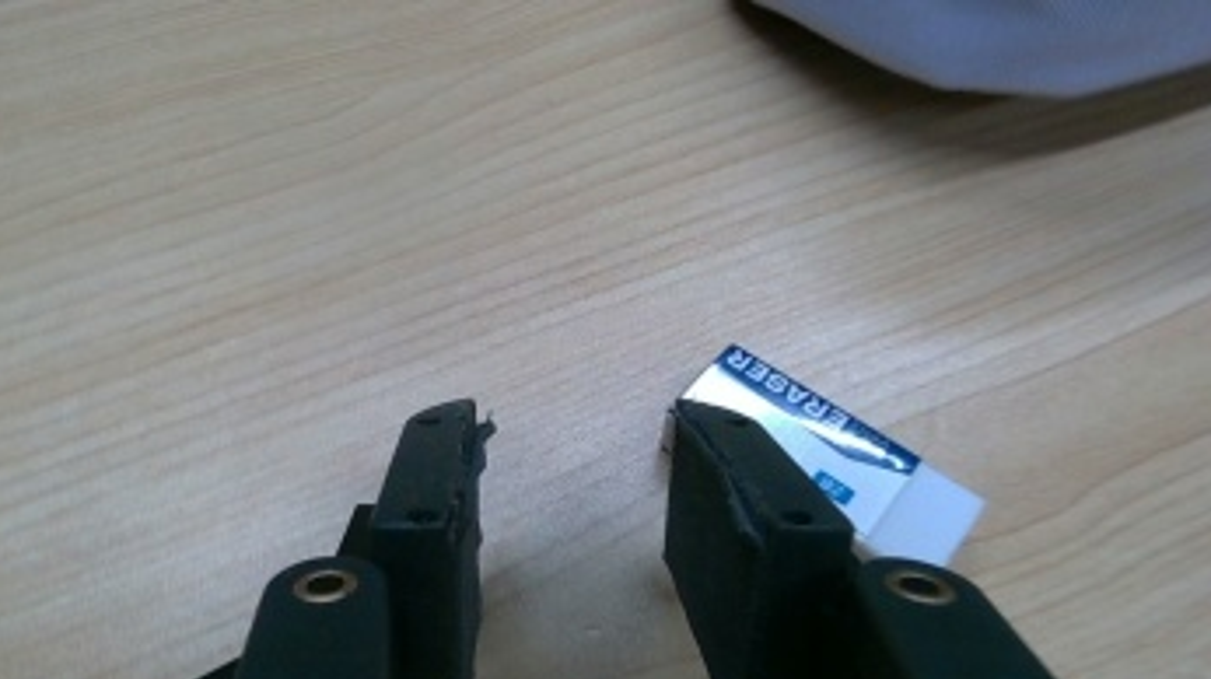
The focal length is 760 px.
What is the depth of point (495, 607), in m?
0.114
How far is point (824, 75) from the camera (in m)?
0.168
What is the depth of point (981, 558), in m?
0.112
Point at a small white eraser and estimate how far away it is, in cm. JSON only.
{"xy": [911, 512], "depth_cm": 10.5}
